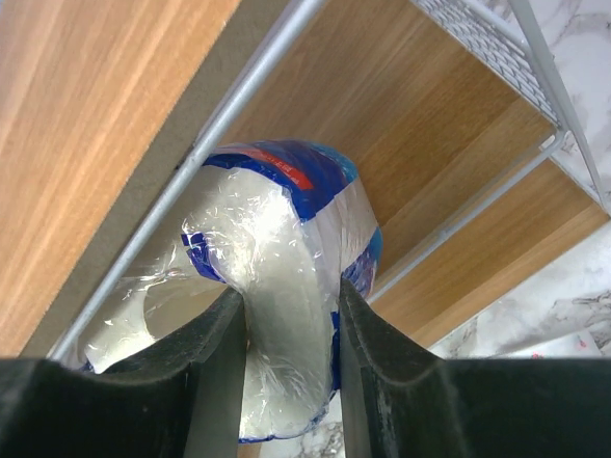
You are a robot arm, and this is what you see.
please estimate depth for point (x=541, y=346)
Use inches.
12.0 inches.

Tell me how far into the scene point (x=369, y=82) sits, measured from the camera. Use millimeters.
250 millimeters.

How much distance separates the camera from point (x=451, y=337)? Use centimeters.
44.8 centimeters.

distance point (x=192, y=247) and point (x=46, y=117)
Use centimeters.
6.8 centimeters.

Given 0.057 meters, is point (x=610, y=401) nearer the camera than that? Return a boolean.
True

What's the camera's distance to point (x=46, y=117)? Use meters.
0.137 meters.

